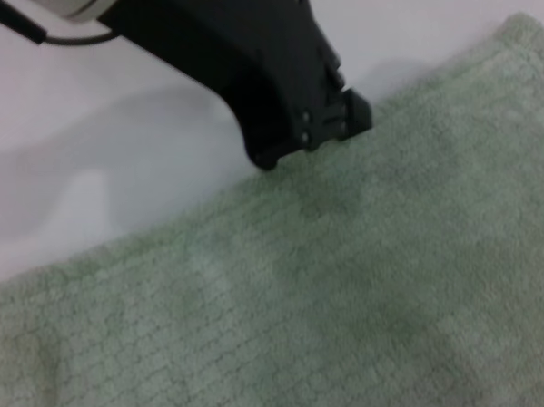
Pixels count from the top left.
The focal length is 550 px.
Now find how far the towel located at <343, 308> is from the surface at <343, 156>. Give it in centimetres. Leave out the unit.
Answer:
8.4
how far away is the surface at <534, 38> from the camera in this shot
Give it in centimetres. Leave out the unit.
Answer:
32.1
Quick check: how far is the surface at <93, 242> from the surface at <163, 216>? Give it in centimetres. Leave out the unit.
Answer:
3.6
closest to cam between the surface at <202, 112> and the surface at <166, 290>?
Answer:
surface at <166, 290>
